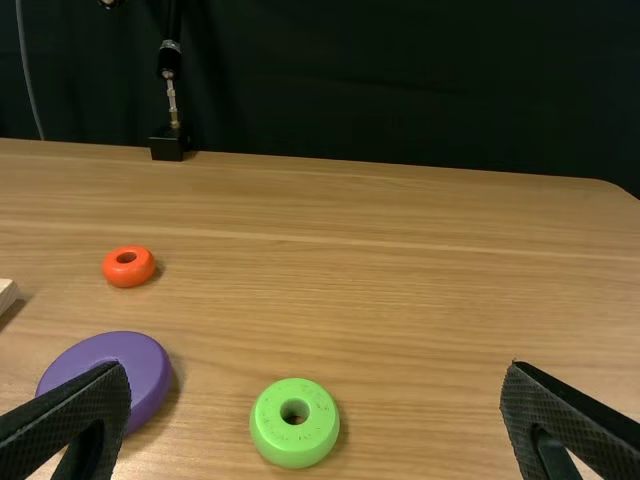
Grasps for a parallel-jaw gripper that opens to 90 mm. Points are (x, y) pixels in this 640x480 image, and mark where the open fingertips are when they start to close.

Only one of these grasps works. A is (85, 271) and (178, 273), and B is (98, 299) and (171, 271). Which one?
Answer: A

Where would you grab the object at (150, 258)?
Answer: [[91, 281], [168, 263]]

